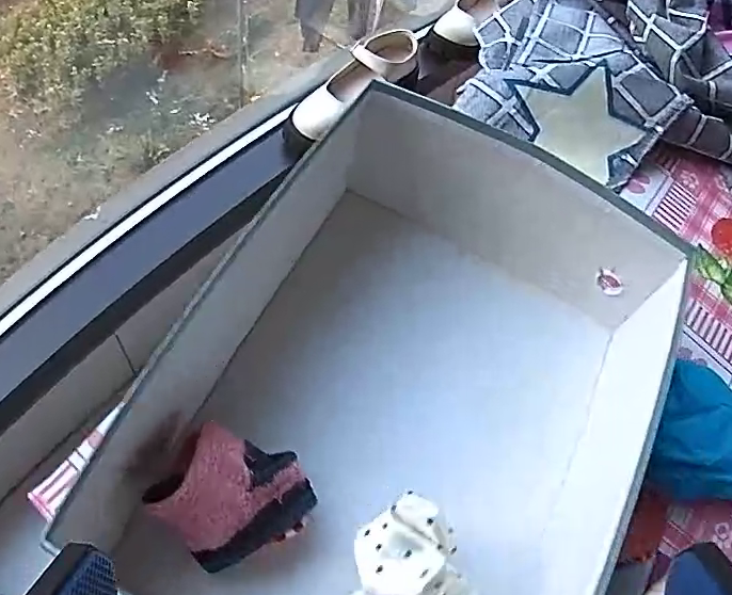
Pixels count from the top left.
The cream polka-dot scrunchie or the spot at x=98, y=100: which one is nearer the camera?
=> The cream polka-dot scrunchie
